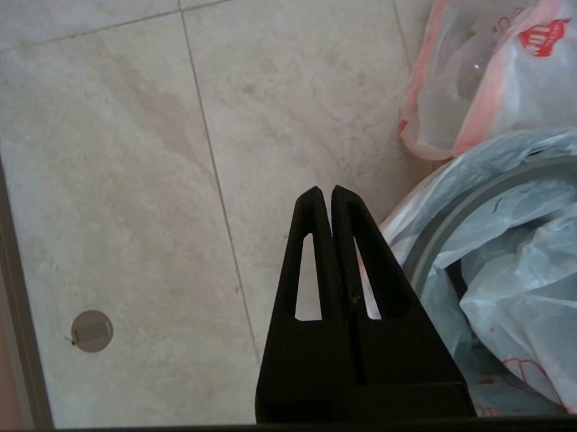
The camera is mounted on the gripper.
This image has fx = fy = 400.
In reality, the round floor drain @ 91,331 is 0.064 m wide.
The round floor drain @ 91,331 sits 0.579 m from the camera.
